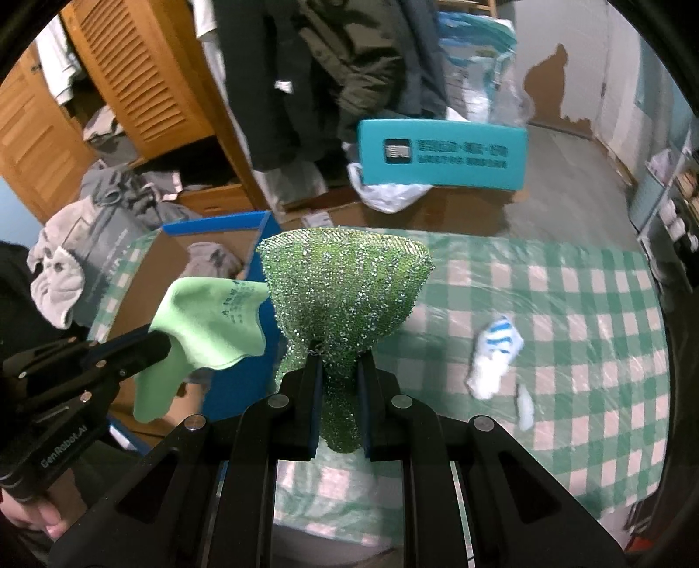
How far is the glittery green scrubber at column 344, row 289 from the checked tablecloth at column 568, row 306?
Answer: Close to 35.6 centimetres.
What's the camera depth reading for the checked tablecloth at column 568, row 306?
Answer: Approximately 26.9 centimetres.
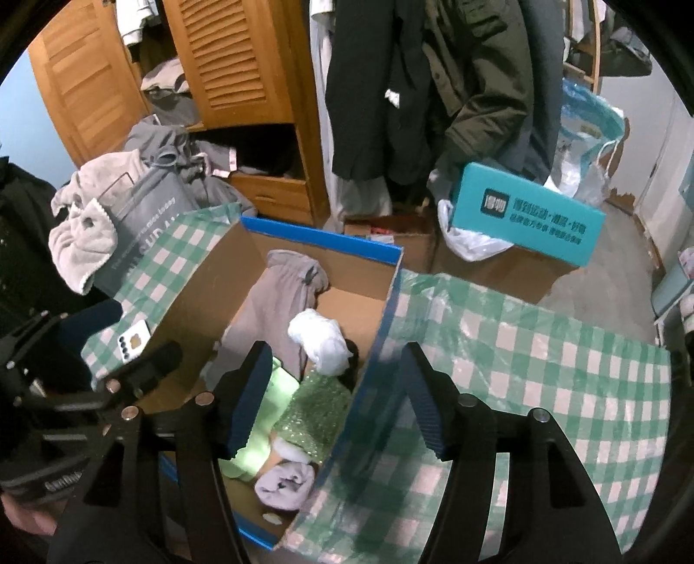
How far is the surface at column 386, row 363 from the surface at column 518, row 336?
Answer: Close to 19.2 centimetres.
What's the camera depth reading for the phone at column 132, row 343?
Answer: Approximately 36.4 centimetres.
